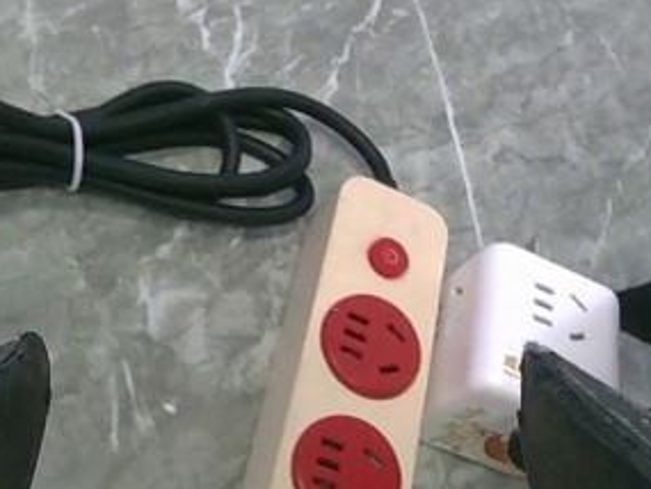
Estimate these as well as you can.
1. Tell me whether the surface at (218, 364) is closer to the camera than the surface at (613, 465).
Nope
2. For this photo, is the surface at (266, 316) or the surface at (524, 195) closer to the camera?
The surface at (266, 316)
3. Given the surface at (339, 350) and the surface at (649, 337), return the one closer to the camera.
The surface at (339, 350)
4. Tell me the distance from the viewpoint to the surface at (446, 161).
394 mm
